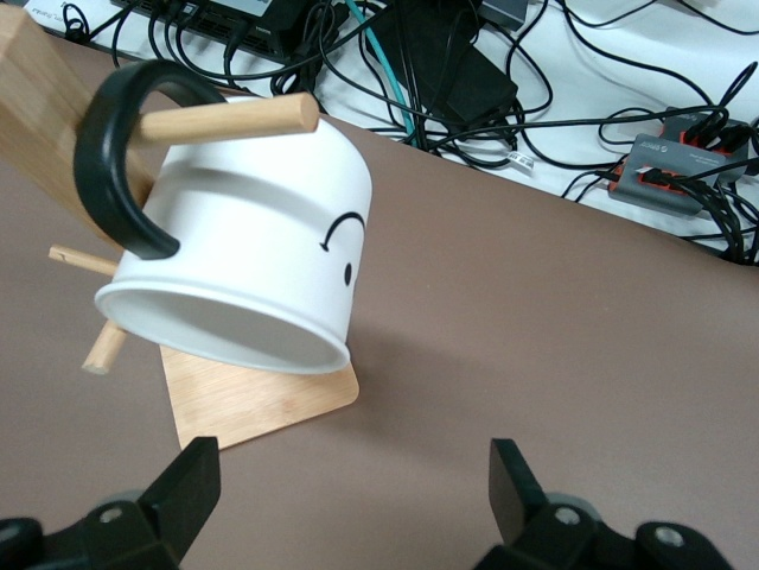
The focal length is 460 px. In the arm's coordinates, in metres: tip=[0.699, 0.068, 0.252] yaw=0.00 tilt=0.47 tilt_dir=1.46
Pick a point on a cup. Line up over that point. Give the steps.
Cup: pixel (255, 255)
Going straight down, the gripper lands at: (358, 468)
Gap right in the picture ≈ -0.031 m
Gap up in the picture ≈ 0.062 m
Picture right, in the arm's axes = (cos(yaw), sin(yaw)) = (cos(0.00), sin(0.00)) = (1.000, 0.000)
Picture up, in the arm's axes = (-sin(yaw), cos(yaw)) = (0.000, 1.000)
Move = gap right × picture right + gap up × picture up = -0.031 × (1.000, 0.000) + 0.062 × (0.000, 1.000) = (-0.031, 0.062) m
Goal = tip + move = (0.699, 0.068) + (-0.031, 0.062) = (0.668, 0.130) m
Distance to move = √((-0.031)² + 0.062²) = 0.069 m
Lined up before moving (within 0.02 m)? 0.069 ≥ 0.02, so no
